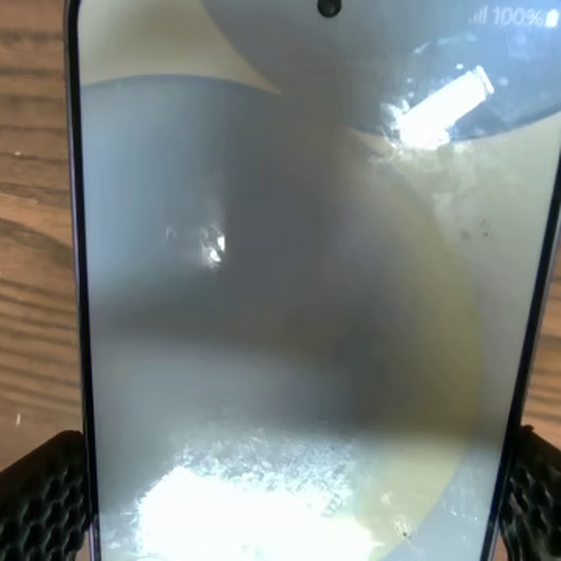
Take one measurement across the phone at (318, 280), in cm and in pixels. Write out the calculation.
Physical size: about 7.5 cm
Edges: (77, 280), (547, 280)
Size in pixels = 547 - 77 = 470 px
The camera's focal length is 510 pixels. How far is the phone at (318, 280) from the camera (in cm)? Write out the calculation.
Distance = focal length * physical size / size in pixels = 510 * 7.5 / 470 = 8.1 cm
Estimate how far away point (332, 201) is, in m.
0.076
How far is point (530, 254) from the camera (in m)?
0.077
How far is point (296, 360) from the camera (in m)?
0.083
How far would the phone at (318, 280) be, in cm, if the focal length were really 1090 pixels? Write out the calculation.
Distance = focal length * physical size / size in pixels = 1090 * 7.5 / 470 = 17.4 cm
